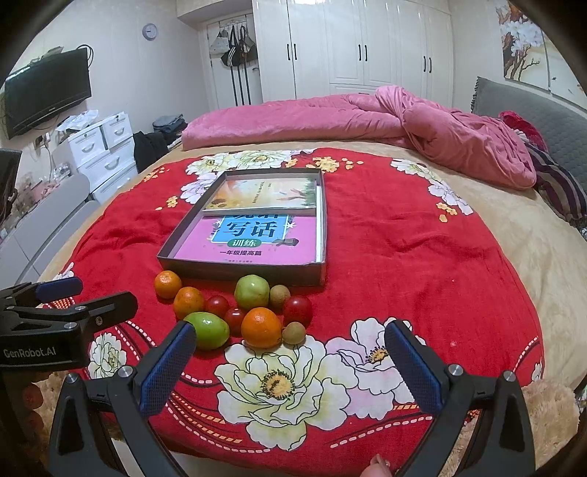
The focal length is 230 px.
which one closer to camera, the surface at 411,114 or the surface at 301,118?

the surface at 411,114

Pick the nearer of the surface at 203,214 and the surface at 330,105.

the surface at 203,214

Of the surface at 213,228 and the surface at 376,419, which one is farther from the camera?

the surface at 213,228

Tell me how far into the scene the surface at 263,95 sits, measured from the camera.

219.9 centimeters

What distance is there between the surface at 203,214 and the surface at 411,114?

67.4 centimeters

